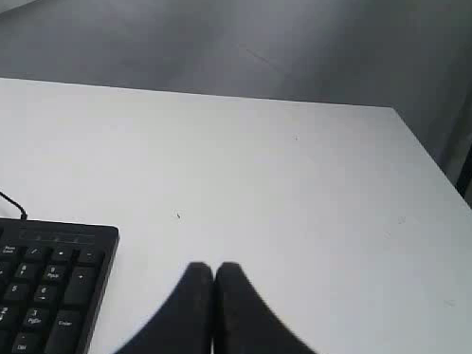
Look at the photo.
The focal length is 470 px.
Measured from the camera, the black keyboard at (5, 293) is 32.0 centimeters away.
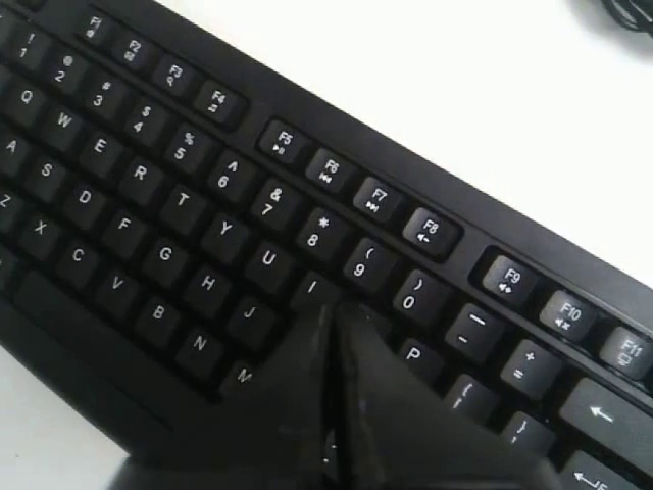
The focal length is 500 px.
Measured from the camera, the black keyboard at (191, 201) is 17.7 centimeters away.
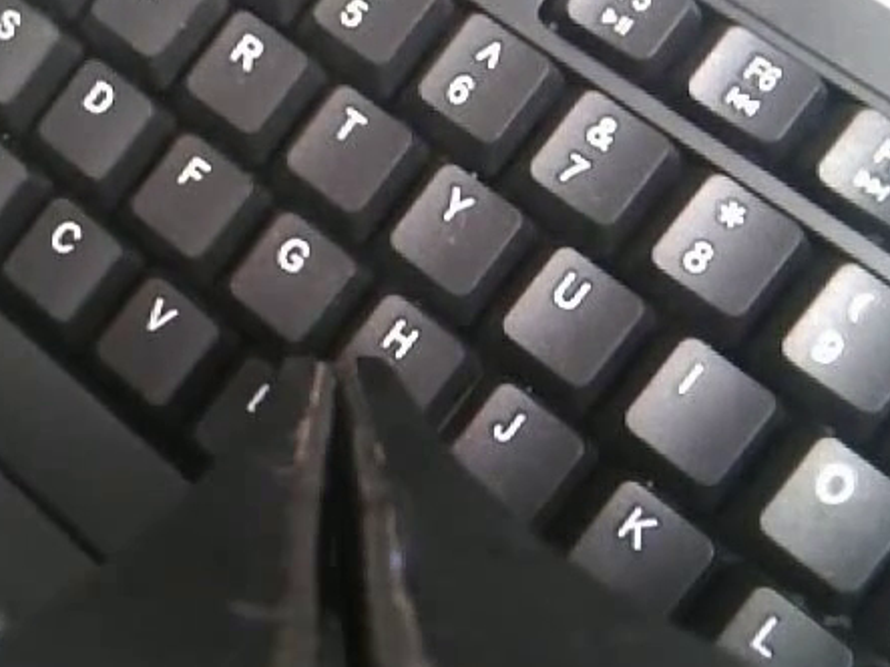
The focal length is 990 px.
Measured from the camera, the black keyboard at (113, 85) is 14.8 centimeters away.
